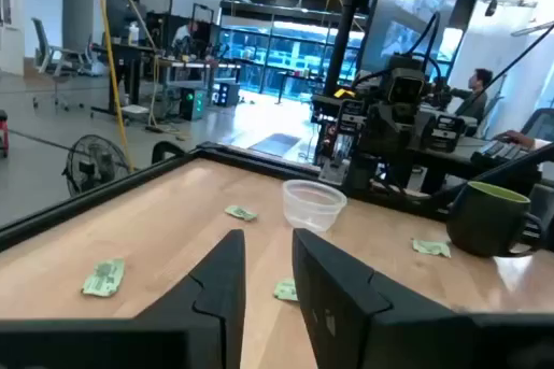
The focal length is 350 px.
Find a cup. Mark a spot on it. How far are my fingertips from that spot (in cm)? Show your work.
Where the fingertips would meet: at (266, 239), depth ≈ 11.0 cm
Cup: at (491, 214), depth ≈ 53.8 cm
Forward = object depth − fingertip depth = 53.8 − 11.0 = 42.8 cm
Right of the fingertips ≈ 39.1 cm
Down from the fingertips ≈ 3.7 cm
Straight-line distance = √(forward² + right² + down²) = √(42.8² + 39.1² + 3.7²) = 58.1 cm
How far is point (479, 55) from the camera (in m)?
4.528
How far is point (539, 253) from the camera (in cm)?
61.7
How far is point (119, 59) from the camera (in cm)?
462.9
